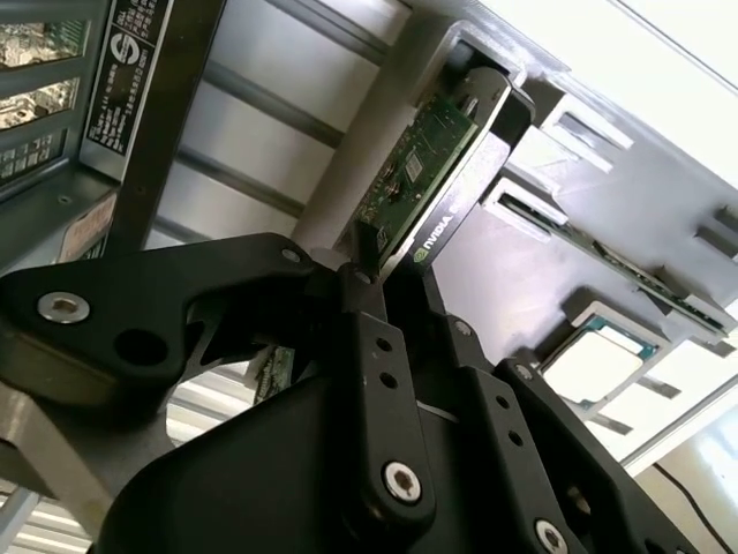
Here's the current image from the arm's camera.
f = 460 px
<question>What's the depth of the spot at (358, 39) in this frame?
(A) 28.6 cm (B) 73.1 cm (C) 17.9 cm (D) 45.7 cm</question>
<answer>(C)</answer>
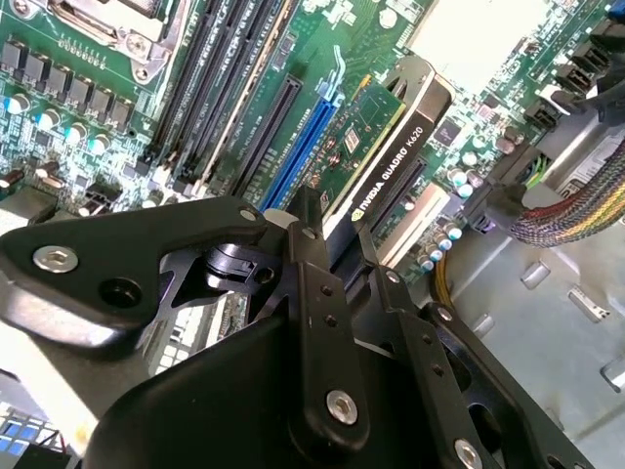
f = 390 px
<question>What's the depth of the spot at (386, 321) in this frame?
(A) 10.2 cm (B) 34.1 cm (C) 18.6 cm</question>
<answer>(A)</answer>
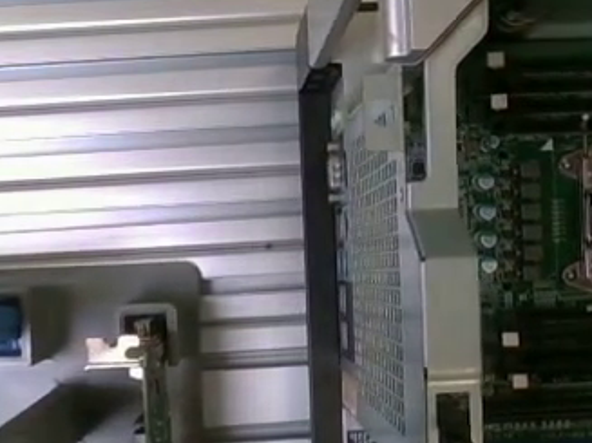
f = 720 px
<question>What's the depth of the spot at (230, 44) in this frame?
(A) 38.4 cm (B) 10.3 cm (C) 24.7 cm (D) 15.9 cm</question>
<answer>(A)</answer>
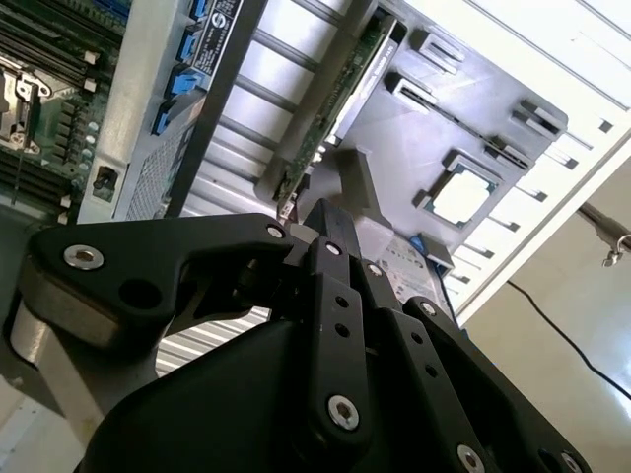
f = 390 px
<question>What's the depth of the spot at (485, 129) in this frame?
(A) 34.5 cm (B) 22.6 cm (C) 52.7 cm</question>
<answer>(A)</answer>
